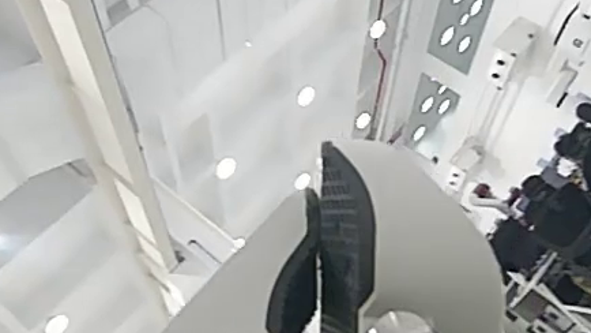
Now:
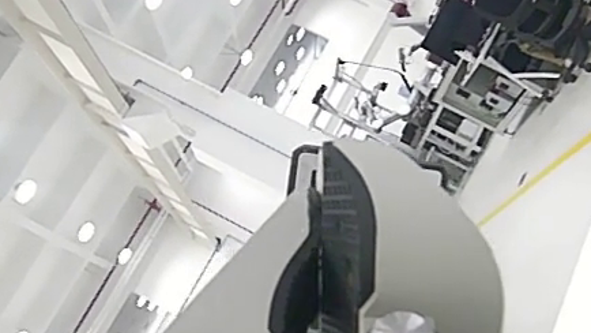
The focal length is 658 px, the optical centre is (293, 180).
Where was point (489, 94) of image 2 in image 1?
[537, 322]
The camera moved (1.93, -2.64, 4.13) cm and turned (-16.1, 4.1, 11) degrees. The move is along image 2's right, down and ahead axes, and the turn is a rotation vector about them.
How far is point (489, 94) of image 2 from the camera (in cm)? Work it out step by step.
Match in image 1: (537, 322)
Lens distortion: small
Without the rotation = (537, 322) rotated by (16.1, -4.1, -11) degrees = (487, 92)
Shift in x = 487 − 489 = -2 px, too small to triangulate
Depth by eye ≈ 552.1 cm
